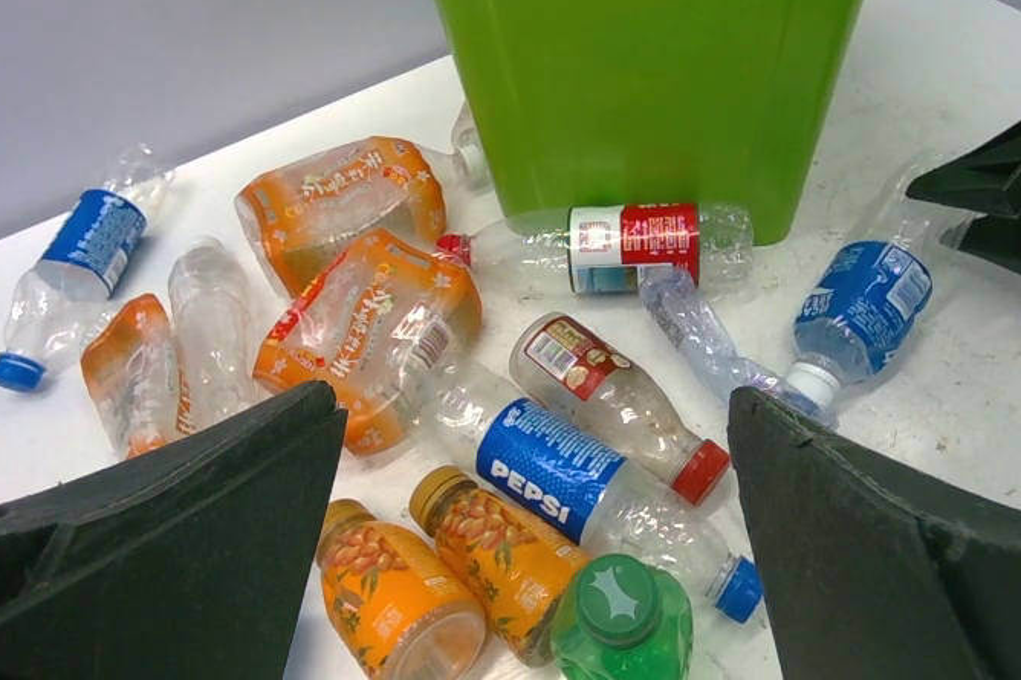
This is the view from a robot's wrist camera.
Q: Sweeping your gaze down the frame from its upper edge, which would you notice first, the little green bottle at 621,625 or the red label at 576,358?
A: the red label
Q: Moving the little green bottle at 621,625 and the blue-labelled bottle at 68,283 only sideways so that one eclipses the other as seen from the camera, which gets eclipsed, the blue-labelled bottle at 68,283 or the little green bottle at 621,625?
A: the blue-labelled bottle
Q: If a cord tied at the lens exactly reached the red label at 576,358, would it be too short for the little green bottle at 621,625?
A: no
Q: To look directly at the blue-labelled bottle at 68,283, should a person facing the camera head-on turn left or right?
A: right
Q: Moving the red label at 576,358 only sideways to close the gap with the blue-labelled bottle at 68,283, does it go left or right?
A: left
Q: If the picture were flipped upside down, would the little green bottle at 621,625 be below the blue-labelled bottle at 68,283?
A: no
